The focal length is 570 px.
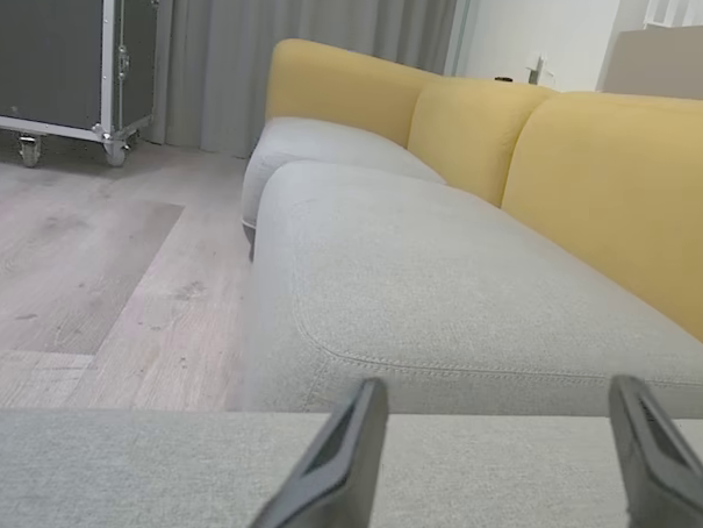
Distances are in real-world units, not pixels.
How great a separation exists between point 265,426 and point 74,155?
2664 mm

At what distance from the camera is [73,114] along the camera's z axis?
233.8 cm

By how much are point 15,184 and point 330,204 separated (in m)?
1.531

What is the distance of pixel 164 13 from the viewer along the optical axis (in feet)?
10.769

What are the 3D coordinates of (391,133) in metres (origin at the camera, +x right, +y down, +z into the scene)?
(0.186, -0.581, 2.682)

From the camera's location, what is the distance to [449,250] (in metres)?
0.784

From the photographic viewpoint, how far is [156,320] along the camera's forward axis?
4.247 ft

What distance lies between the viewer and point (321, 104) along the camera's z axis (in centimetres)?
267.4

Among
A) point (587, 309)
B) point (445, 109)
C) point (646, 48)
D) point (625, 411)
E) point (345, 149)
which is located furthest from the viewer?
point (445, 109)

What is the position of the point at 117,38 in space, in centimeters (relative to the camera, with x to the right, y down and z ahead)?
(-79.9, -78.3, 236.9)

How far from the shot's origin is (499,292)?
649 mm

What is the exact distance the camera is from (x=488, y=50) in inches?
109.19

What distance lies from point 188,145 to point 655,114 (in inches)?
112.77

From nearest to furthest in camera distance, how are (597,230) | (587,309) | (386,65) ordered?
(587,309) → (597,230) → (386,65)

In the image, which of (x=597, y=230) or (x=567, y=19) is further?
(x=567, y=19)

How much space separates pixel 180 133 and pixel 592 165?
8.959 ft

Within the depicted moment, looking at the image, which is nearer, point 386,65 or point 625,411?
point 625,411

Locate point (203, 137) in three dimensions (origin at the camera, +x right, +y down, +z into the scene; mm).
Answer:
(-764, -666, 3470)

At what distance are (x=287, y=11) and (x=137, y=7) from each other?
92.6cm

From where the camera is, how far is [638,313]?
0.707 metres

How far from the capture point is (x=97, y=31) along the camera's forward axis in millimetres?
2274

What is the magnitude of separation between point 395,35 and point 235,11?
835 mm

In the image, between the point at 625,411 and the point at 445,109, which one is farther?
the point at 445,109
